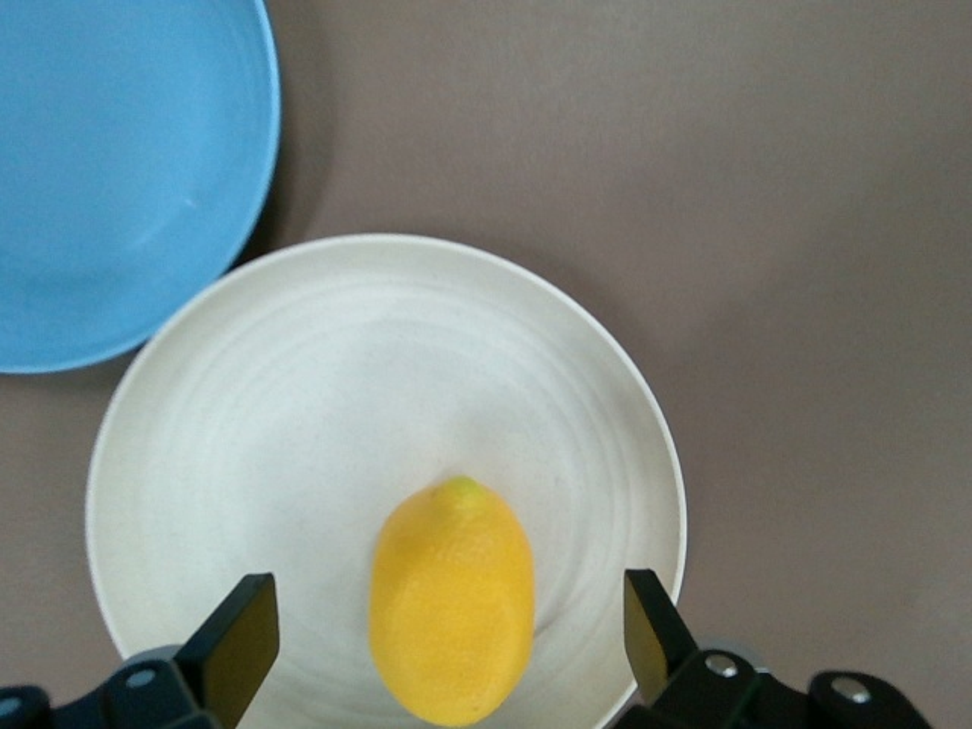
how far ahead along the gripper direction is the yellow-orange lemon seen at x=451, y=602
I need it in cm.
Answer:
2.6
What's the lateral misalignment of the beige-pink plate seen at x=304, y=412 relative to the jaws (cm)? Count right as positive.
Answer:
-6.2
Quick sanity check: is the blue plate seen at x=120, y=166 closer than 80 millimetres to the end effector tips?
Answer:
nope
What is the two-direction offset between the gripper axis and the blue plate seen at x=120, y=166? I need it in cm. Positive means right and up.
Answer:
(-13.2, 13.0)
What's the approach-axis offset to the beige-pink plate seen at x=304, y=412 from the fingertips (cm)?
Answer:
7.3
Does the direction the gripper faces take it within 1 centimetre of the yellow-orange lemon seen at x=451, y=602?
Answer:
nope
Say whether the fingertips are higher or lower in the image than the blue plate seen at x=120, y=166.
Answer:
lower
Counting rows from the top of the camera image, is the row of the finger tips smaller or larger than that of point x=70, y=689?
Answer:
smaller
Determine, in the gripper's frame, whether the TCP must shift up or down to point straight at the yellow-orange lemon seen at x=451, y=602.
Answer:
down
